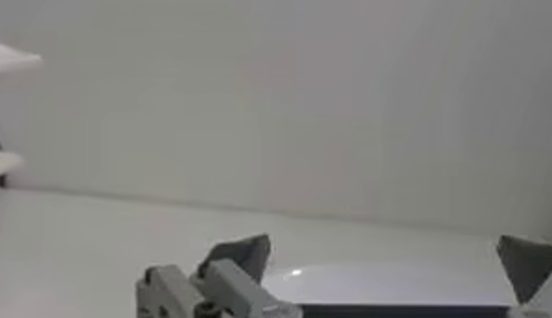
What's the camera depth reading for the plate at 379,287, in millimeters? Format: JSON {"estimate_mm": 518}
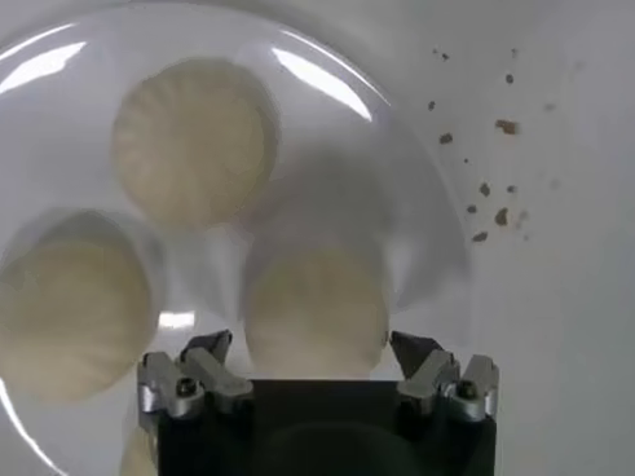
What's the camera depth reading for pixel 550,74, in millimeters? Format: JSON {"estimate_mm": 266}
